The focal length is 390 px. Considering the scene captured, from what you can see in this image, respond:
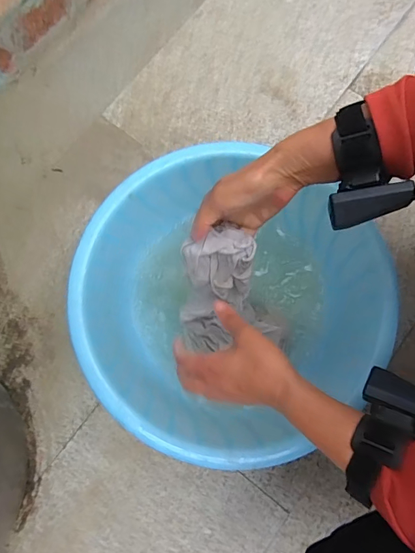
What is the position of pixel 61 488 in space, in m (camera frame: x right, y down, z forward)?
(-0.198, 0.289, 0.522)

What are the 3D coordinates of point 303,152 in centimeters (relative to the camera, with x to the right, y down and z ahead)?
(8.3, -10.8, 33.6)

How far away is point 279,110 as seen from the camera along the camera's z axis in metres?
0.640

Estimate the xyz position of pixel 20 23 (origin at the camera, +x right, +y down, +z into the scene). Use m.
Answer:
(-0.288, -0.391, 0.595)

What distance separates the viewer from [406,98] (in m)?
0.287

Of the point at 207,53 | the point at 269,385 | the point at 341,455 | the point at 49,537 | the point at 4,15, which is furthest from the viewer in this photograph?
the point at 207,53

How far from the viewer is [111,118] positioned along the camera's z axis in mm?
635

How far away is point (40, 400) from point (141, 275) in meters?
0.229

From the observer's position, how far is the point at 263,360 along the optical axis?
35.6 cm

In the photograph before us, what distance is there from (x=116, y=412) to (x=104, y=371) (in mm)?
47

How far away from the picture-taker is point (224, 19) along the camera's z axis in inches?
26.52

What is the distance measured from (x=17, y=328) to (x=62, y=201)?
20.6 centimetres

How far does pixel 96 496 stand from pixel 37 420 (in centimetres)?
13.1

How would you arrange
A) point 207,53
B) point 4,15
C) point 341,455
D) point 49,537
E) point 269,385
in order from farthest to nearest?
1. point 207,53
2. point 4,15
3. point 49,537
4. point 269,385
5. point 341,455

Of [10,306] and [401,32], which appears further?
[401,32]

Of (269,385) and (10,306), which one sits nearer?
(269,385)

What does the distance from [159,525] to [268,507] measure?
0.148 m

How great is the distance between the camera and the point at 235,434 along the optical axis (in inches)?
17.50

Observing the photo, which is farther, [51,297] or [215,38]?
[215,38]

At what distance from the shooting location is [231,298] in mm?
497

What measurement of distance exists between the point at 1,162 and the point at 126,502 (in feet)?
1.786

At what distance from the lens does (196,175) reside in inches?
19.83

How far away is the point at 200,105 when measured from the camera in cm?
64.4
